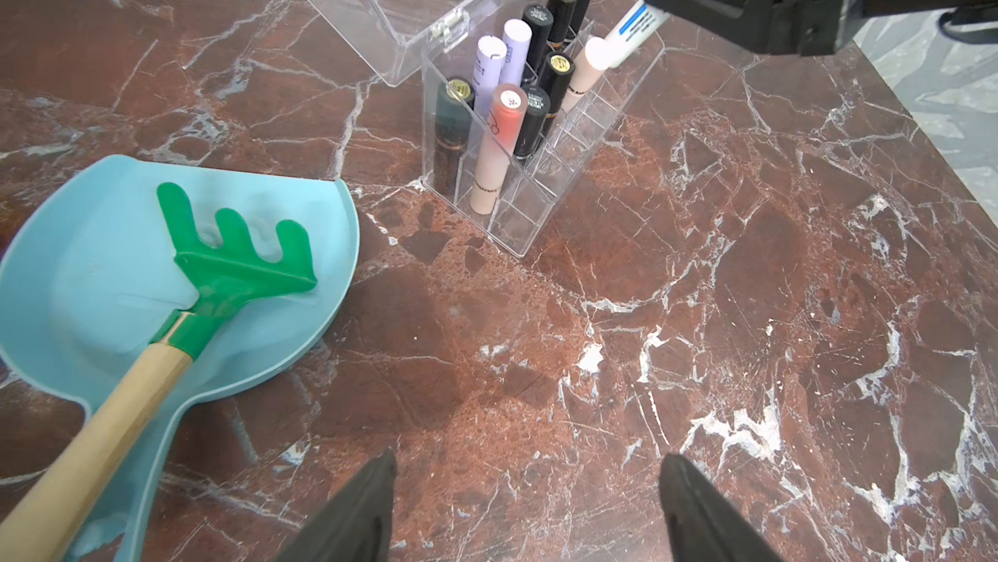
How far is the light blue dustpan at column 93, row 284 from where the fingertips are? Use millimeters. Number only.
243
How far does the organizer at column 412, row 11 lie from the point of view of this shot? Use millimeters. Number only.
320
Please say if the organizer at column 412, row 11 is on the left or right of the tool.
left
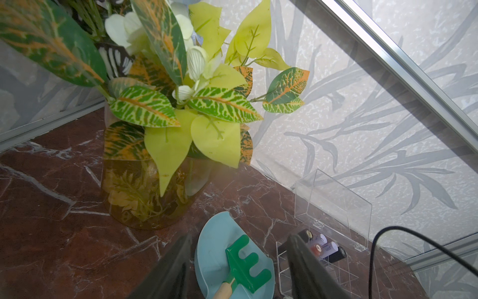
How far is the wooden handle at column 224, row 288 from where the fingertips are? Use millimeters. Number only.
172
